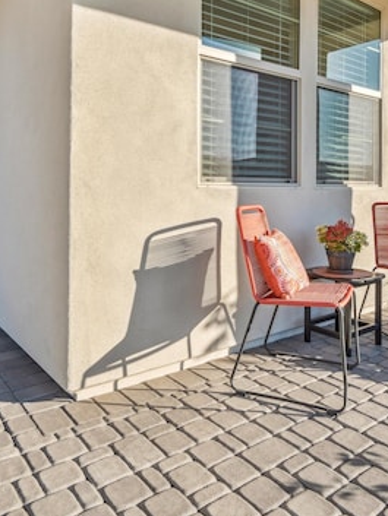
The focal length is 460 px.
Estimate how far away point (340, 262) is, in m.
3.303
